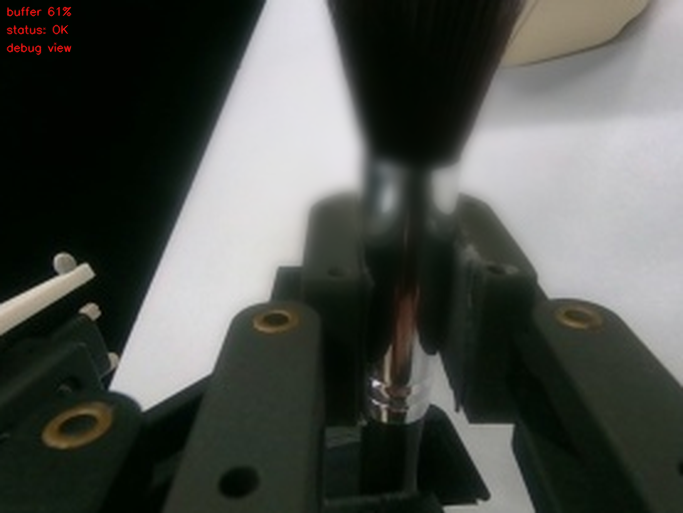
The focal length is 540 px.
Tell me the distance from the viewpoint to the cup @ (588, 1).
18.4 cm
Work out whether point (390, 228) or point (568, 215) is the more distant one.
Point (568, 215)
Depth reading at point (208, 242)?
42.0 cm
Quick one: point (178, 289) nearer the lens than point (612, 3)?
No
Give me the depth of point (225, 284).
37.5 cm
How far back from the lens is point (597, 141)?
19.5 cm
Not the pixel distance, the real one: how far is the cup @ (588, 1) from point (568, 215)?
7.5 cm
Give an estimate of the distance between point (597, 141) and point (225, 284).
25.9 cm
